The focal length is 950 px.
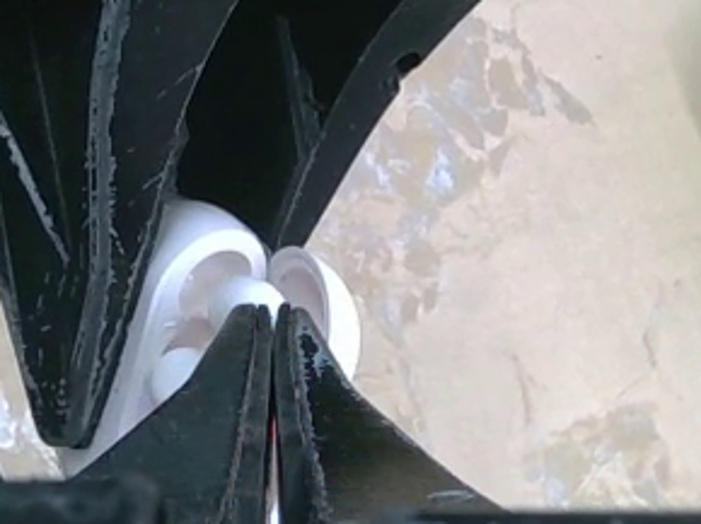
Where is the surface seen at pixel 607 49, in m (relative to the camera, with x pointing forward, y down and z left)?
(0.521, -0.116, -0.139)

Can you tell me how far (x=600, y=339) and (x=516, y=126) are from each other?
11.6 cm

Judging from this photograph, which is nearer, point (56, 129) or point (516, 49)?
point (56, 129)

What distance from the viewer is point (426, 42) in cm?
16.3

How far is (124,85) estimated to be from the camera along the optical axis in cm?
12.8

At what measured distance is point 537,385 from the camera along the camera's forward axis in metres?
0.474

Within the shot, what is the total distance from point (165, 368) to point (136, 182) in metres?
0.033

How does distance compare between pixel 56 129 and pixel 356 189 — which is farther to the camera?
pixel 356 189

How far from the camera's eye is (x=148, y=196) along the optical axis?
0.144 meters

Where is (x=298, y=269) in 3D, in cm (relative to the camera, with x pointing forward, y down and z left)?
(16.4, 0.1, 0.9)

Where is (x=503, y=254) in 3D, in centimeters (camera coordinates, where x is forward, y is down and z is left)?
(47.7, -0.4, -7.5)

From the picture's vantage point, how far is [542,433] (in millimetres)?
471

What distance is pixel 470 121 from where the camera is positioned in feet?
1.576

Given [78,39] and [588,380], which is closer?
[78,39]

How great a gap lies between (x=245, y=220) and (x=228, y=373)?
0.211ft

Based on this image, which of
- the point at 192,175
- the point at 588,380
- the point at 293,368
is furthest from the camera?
the point at 588,380

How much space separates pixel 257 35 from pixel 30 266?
0.189ft

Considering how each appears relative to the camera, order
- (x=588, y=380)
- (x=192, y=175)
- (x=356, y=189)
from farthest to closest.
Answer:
(x=588, y=380), (x=356, y=189), (x=192, y=175)

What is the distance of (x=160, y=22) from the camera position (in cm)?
12.3

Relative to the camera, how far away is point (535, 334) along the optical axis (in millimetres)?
478

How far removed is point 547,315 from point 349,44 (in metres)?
0.346

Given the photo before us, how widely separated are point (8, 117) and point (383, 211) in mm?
311

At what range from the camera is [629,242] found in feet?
1.668
